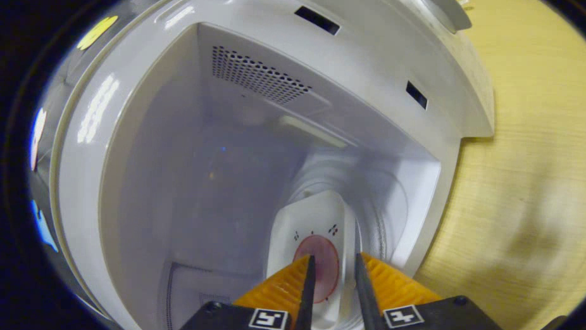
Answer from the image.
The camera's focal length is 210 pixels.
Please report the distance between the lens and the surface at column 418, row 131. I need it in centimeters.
Approx. 10.8 centimeters.

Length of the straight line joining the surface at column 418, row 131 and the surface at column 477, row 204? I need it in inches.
Approx. 3.9 inches.

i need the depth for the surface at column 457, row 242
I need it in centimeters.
Approx. 11.7 centimeters.

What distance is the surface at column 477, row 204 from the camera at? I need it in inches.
Approx. 4.5 inches.

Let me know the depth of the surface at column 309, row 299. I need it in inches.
Approx. 3.1 inches.

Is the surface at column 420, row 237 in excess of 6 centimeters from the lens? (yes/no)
Yes.

